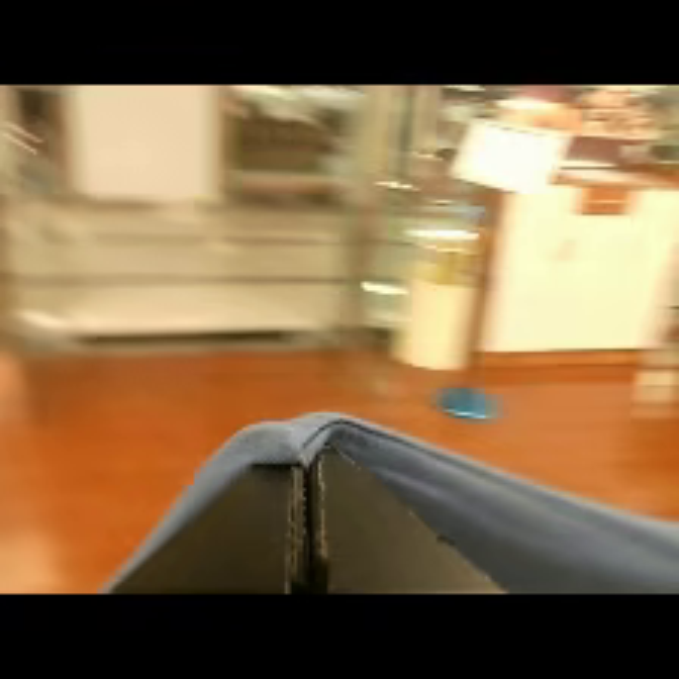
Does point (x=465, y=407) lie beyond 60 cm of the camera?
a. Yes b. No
a

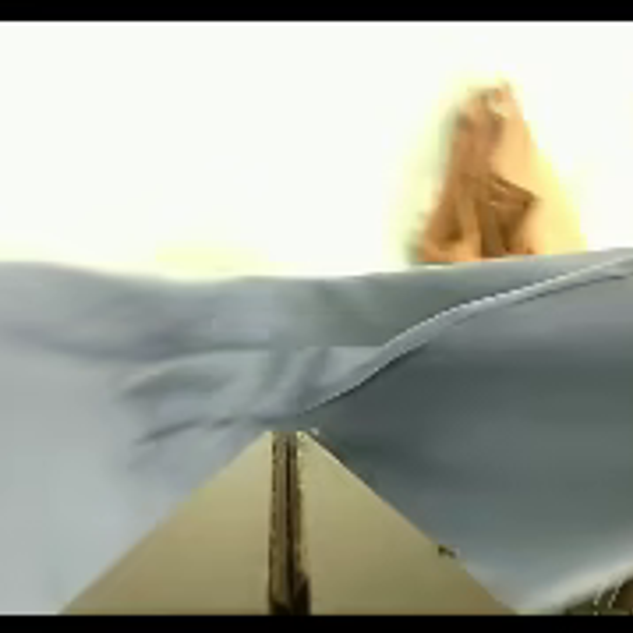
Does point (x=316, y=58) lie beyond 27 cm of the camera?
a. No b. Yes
b

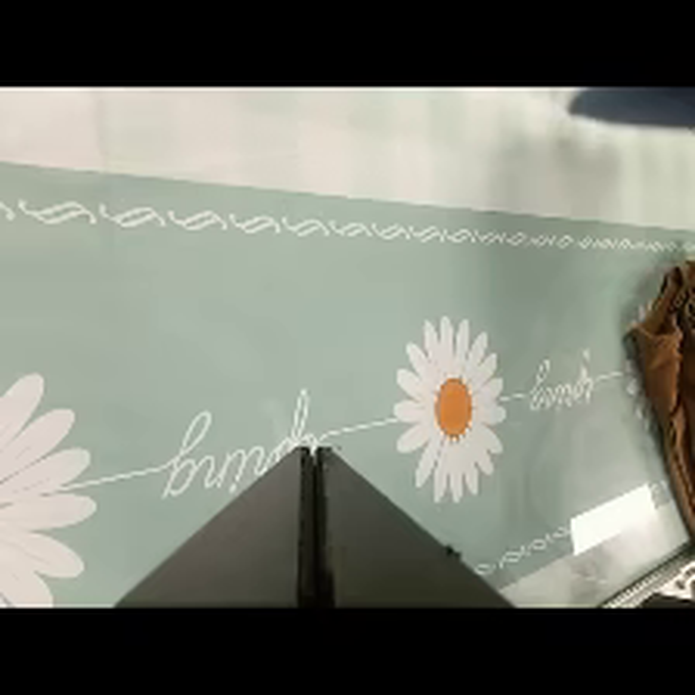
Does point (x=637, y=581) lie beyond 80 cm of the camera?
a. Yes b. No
b

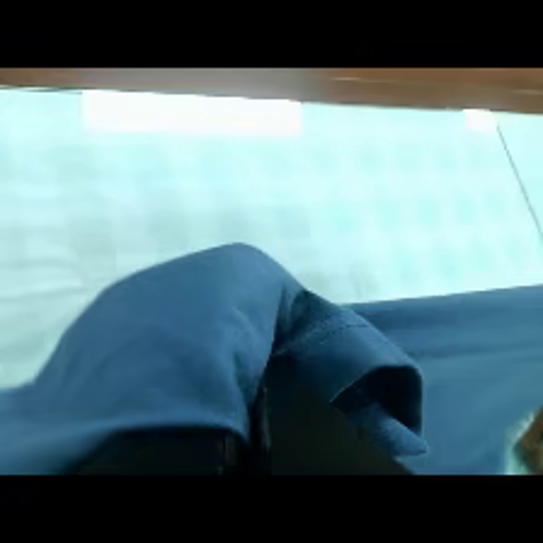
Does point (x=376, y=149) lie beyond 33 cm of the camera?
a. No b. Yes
b

